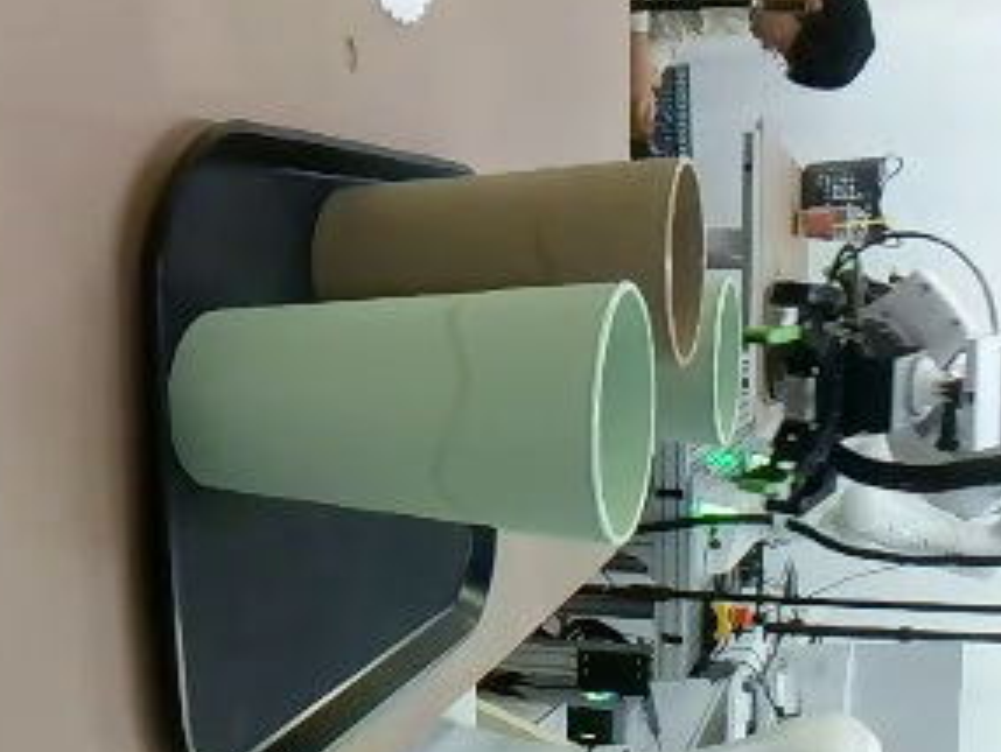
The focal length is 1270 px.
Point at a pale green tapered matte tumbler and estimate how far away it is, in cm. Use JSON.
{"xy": [474, 403], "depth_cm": 37.1}
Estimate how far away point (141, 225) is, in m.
0.40
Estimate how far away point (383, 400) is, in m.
0.38
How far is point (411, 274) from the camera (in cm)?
48.7
